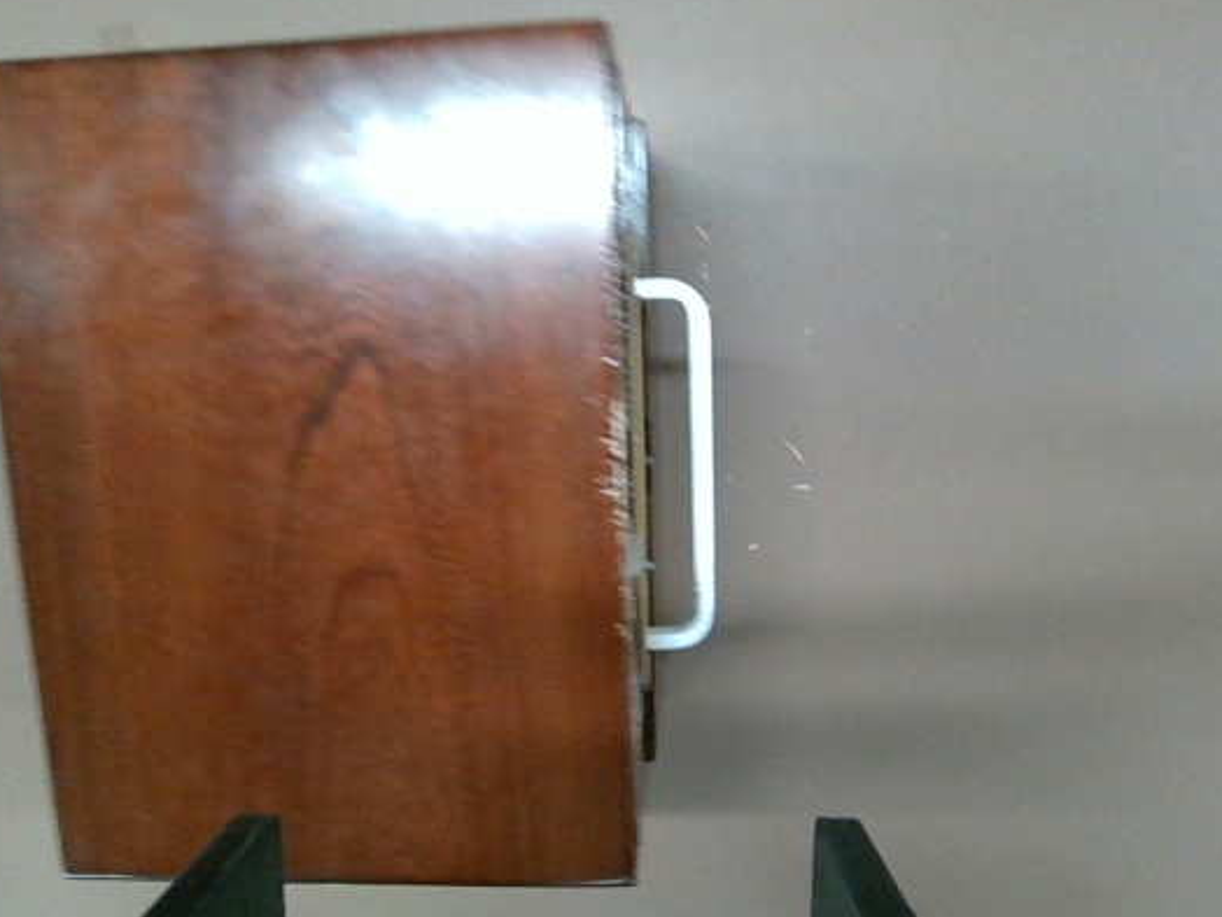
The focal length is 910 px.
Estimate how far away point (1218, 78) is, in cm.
49.8
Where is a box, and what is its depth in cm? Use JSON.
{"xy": [318, 442], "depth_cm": 35.9}
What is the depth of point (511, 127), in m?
0.33
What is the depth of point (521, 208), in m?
0.34
